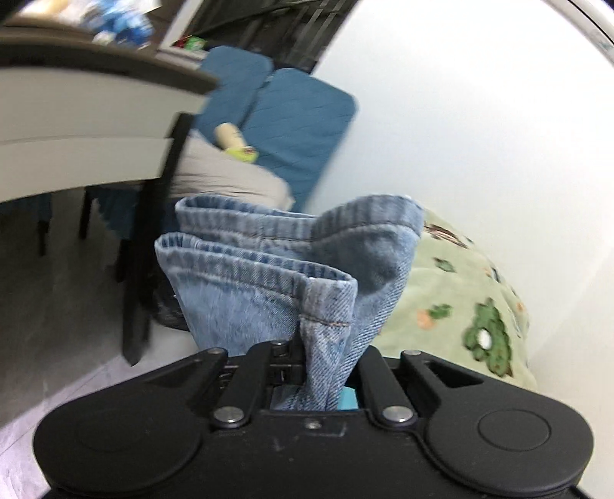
Input: Which object, the surface at (312,199) or the surface at (287,203), has more distance to the camera?
Options: the surface at (287,203) | the surface at (312,199)
Output: the surface at (312,199)
Input: Work out how far the surface at (287,473) is from the camera's viewpoint.
Options: 2.0 cm | 4.3 cm
Output: 4.3 cm
Input: Depth difference? the surface at (408,189) vs. the surface at (89,183).
Options: 63.8 cm | 139.2 cm | 29.2 cm | 303.8 cm
Output: 63.8 cm
Input: Is the camera closer to the surface at (222,414) than to the surface at (485,154)?
Options: No | Yes
Output: Yes
Input: What is the direct line distance between the surface at (287,203) and the surface at (408,189)?
Options: 76.8 cm | 42.3 cm | 139.5 cm | 23.3 cm
Output: 42.3 cm
